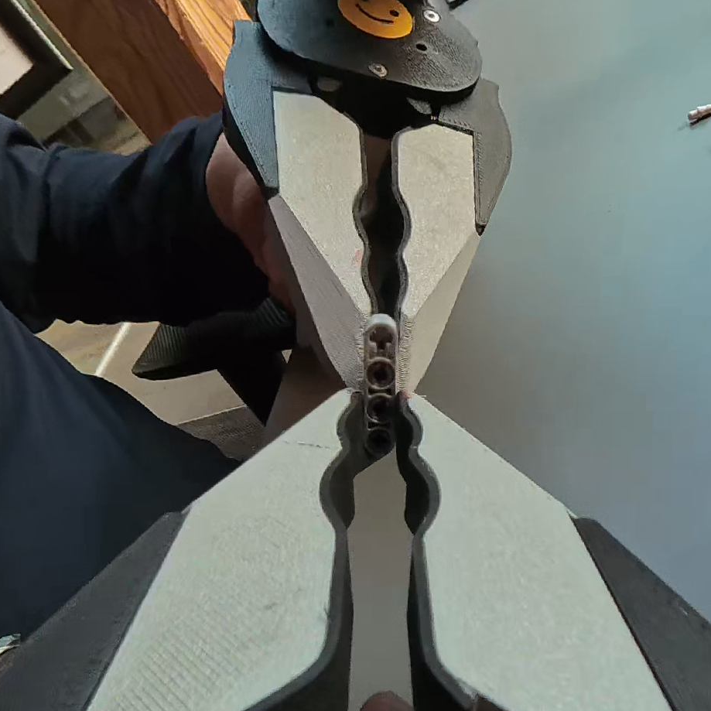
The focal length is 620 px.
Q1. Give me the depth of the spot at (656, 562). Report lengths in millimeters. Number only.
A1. 148

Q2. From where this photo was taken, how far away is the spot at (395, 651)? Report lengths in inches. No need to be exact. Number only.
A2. 7

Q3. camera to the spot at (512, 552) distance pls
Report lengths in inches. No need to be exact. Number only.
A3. 3

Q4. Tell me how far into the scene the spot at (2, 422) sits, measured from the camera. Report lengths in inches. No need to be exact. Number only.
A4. 11

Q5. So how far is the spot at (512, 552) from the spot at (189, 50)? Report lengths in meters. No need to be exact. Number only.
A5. 0.97

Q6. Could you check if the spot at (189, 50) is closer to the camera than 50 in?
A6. Yes

